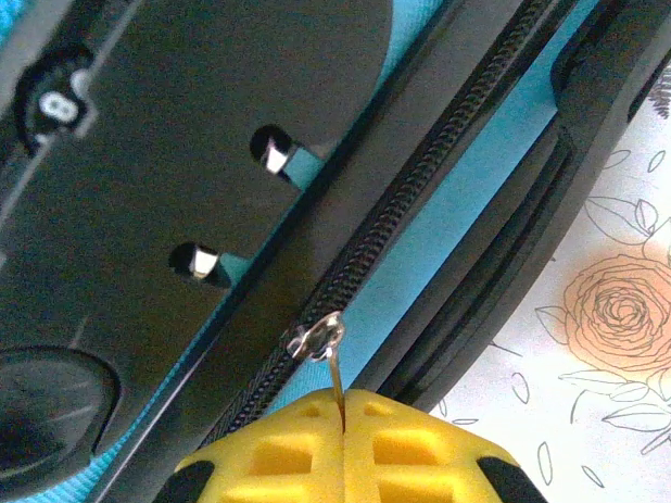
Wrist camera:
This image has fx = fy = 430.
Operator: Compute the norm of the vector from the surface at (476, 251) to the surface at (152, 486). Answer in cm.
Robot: 8.1
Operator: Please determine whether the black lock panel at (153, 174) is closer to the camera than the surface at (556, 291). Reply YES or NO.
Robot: YES
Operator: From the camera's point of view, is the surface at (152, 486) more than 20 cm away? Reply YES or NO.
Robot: NO
